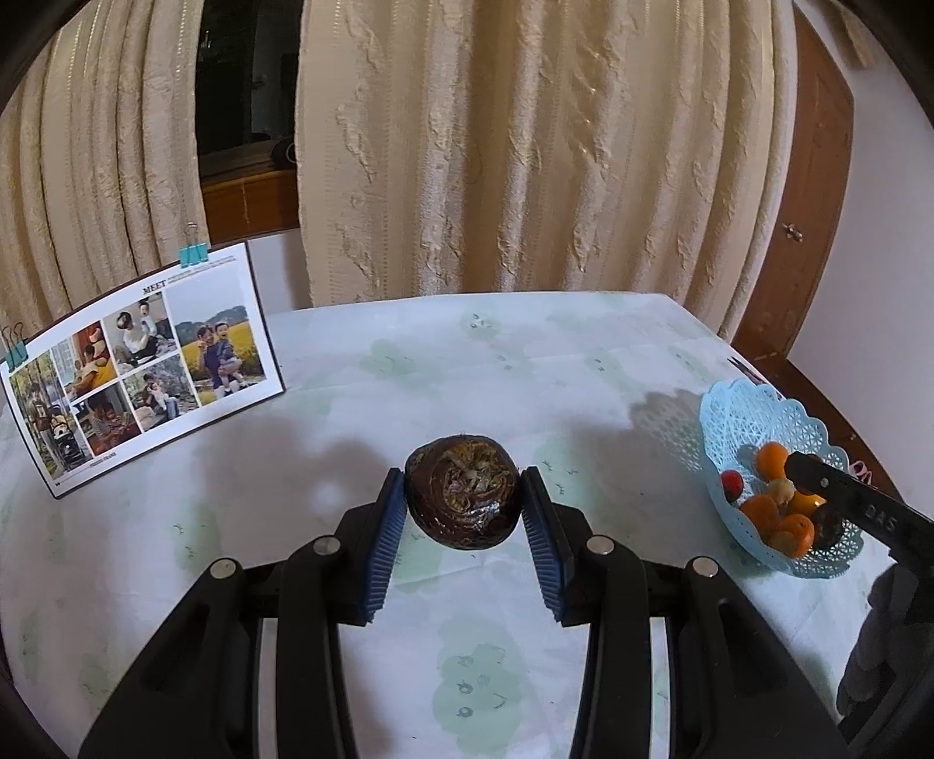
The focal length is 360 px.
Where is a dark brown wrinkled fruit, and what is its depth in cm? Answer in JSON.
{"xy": [463, 494], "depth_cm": 10.7}
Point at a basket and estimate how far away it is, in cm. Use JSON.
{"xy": [753, 427], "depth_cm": 27.4}
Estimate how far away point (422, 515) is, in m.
0.113
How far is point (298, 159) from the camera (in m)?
0.378
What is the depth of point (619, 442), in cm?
28.4
